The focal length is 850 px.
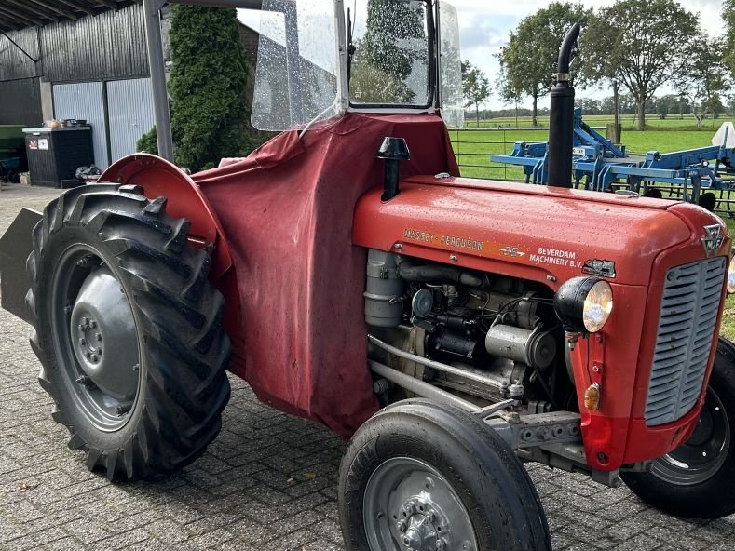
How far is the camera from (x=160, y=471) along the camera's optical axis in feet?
12.5

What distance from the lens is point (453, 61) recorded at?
400cm

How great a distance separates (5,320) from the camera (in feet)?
23.6

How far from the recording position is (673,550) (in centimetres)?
332

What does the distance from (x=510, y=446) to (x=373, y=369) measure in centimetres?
94

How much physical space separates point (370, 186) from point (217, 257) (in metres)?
0.80

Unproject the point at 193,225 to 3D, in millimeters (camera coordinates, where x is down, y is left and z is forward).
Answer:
(-227, 801, 3967)

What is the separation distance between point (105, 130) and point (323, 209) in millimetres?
17241

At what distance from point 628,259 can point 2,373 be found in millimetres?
4505

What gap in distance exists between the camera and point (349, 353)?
3.47 meters

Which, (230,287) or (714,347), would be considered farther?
(230,287)

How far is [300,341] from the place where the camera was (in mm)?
3422

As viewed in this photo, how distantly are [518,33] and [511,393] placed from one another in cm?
6107

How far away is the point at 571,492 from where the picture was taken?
3.87 meters

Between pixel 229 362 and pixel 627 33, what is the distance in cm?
6033

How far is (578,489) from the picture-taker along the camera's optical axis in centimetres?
390

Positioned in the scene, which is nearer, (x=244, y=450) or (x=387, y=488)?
(x=387, y=488)

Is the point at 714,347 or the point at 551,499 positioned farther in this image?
the point at 551,499

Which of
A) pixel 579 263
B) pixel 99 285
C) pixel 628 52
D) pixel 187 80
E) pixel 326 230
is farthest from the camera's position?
pixel 628 52

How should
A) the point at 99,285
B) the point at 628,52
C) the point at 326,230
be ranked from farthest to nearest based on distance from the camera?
the point at 628,52
the point at 99,285
the point at 326,230

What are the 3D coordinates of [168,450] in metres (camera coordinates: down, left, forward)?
(0.76, 0.86, 3.66)

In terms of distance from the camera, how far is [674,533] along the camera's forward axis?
3.46 metres

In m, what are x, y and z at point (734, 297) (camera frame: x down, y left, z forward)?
(0.20, -3.35, 7.71)
